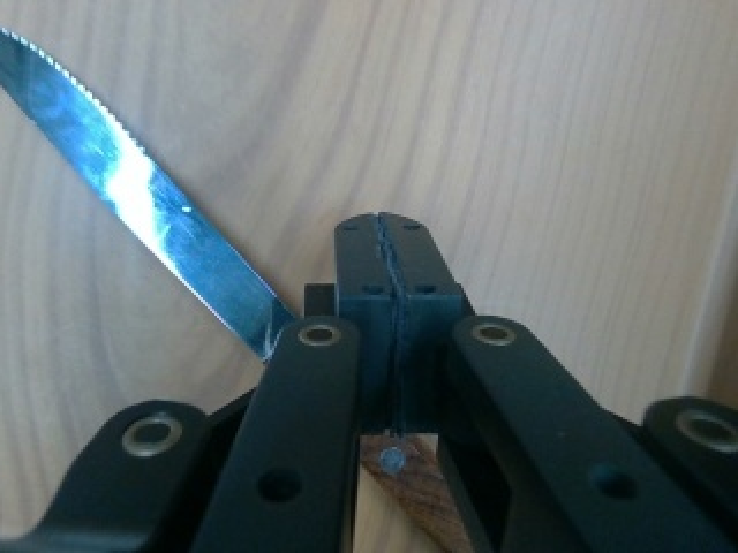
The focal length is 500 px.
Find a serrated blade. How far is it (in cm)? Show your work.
Position in the image: (77, 123)
Endpoints: (98, 195), (144, 153)
Size in the image = √((144 - 98)² + (195 - 153)²) = 62 px
Actual size ≈ 1.5 cm
Distance = focal length × actual size / size in the image = 500 × 1.5 / 62 = 12.1 cm
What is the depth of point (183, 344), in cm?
12.2
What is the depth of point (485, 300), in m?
0.12
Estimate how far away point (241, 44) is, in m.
0.12
